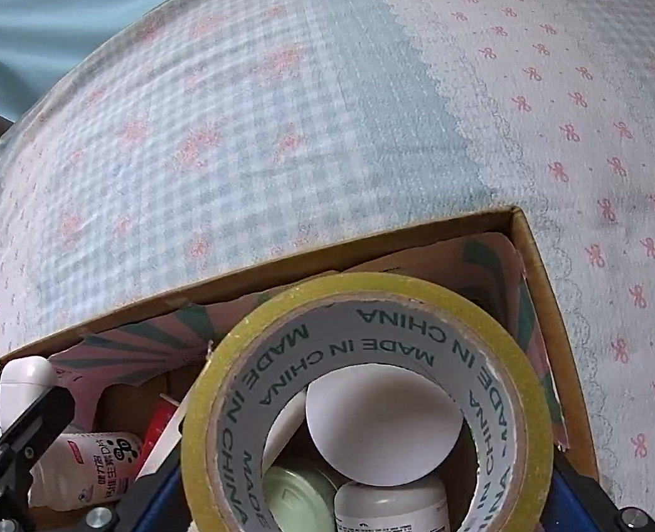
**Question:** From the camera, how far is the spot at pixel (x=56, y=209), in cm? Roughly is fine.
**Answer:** ~36 centimeters

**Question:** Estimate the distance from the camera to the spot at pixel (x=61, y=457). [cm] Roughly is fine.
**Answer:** ~16 centimeters

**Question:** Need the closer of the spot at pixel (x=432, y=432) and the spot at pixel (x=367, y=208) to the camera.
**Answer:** The spot at pixel (x=432, y=432)

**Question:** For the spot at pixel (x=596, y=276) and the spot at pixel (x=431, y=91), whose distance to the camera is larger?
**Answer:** The spot at pixel (x=431, y=91)

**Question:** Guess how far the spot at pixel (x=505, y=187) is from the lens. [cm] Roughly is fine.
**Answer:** ~22 centimeters

